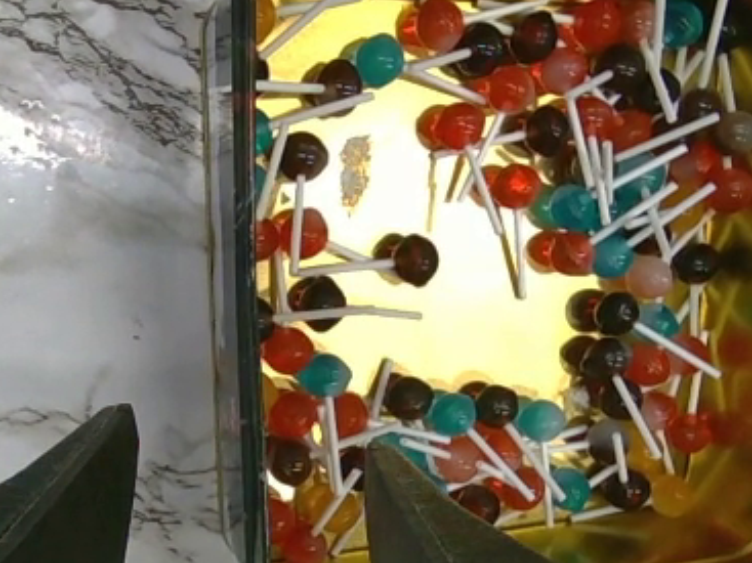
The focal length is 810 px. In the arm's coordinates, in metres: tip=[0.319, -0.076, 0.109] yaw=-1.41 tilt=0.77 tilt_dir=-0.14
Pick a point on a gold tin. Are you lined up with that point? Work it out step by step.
Gold tin: pixel (744, 523)
Where the gripper would land, going straight down: (171, 381)
Offset right in the image ≈ 0.178 m
Offset up in the image ≈ -0.048 m
Image right, in the arm's axes = (cos(yaw), sin(yaw)) = (cos(-1.41), sin(-1.41)) = (0.160, -0.987)
Image up, in the arm's axes = (-sin(yaw), cos(yaw)) = (0.987, 0.160)
Move = offset right * image right + offset up * image up = 0.178 * (0.160, -0.987) + (-0.048) * (0.987, 0.160) = (-0.019, -0.183) m
New position = tip + move = (0.319, -0.076) + (-0.019, -0.183) = (0.300, -0.259) m
Distance to move = sqrt((-0.019)^2 + (-0.183)^2) = 0.184 m
Lined up (within 0.02 m)? 0.184 >= 0.02, so no
